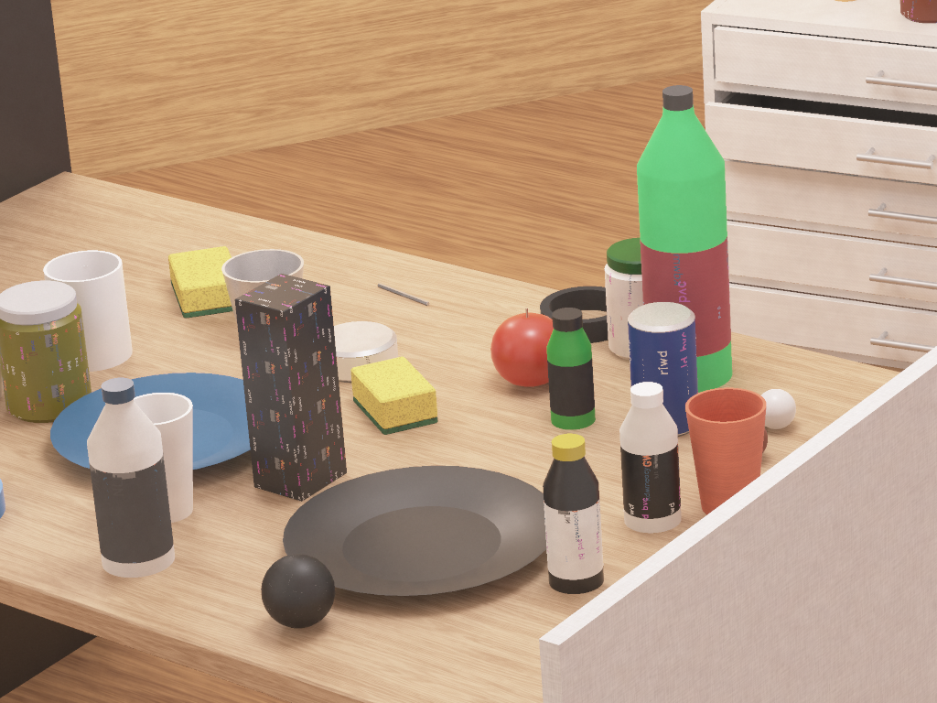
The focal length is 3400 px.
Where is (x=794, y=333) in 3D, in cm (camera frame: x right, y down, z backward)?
(47.6, -2.6, -496.6)

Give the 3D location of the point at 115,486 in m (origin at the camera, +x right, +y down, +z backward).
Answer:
(-0.325, 0.124, -3.132)

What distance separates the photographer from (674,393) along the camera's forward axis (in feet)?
10.95

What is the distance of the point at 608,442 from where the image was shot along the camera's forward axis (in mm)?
3362

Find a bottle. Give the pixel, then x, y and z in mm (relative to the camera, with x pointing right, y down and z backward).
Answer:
(129, 486), at (-312, 124, -3131)

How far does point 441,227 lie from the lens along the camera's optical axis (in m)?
5.51

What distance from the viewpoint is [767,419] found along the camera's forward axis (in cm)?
334.6

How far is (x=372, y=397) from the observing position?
341.6 cm

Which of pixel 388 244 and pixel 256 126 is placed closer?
pixel 388 244

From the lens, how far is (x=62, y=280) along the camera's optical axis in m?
3.56

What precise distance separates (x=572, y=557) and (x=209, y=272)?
31.59 inches

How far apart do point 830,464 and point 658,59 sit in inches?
120.55

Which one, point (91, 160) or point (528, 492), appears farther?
point (91, 160)

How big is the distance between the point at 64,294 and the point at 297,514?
1.349 ft

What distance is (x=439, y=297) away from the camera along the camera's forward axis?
3.71 m

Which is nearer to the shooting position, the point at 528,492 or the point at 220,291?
the point at 528,492

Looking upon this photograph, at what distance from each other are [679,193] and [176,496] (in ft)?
1.90

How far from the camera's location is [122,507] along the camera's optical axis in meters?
3.14
